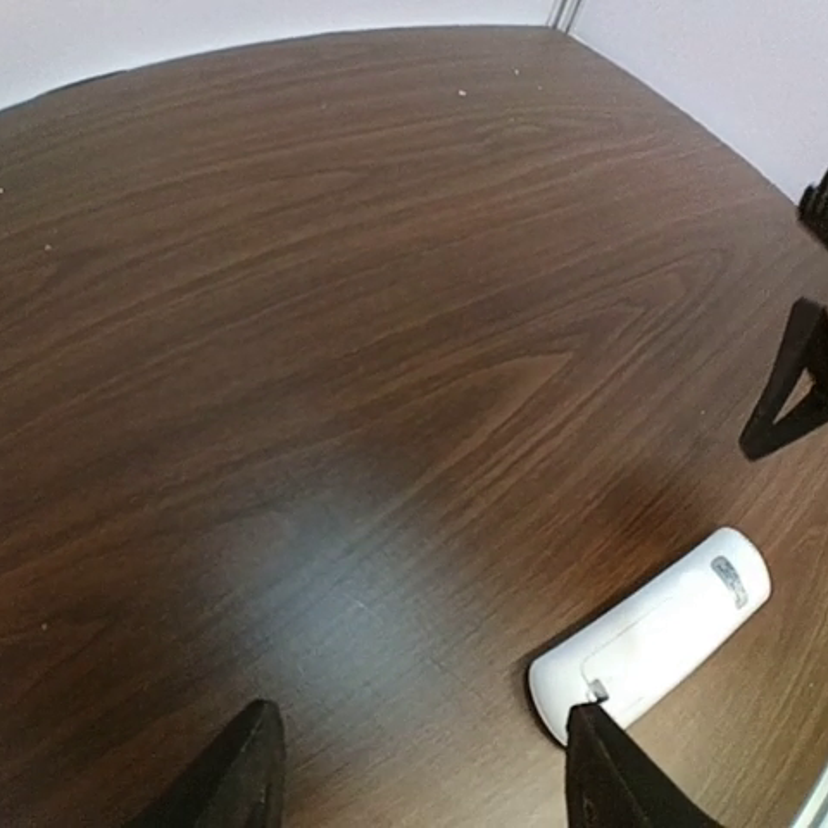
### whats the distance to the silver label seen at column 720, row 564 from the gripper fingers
20.6 cm.

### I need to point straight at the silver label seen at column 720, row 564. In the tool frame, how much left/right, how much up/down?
Right: 13.9 cm / down: 7.0 cm.

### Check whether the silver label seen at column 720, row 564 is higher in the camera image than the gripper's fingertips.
Yes.

